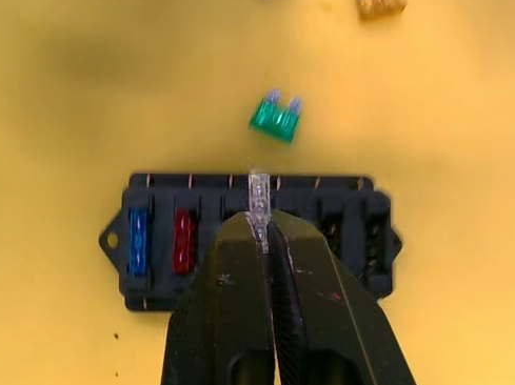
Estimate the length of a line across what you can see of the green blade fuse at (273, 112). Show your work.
True size ≈ 1.7 cm
Opposite edges: (257, 106), (298, 123)
Size in the image = √((298 − 257)² + (123 − 106)²) = 44 px
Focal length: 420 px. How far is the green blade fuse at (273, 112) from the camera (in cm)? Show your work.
Distance from the camera = focal length × true size ÷ size in the image = 420 × 1.7 ÷ 44 = 16.2 cm
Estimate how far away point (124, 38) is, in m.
0.17
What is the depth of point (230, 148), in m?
0.16
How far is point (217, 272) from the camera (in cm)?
7.1
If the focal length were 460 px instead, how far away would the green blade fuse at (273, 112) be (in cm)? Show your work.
Distance from the camera = focal length × true size ÷ size in the image = 460 × 1.7 ÷ 44 = 17.8 cm
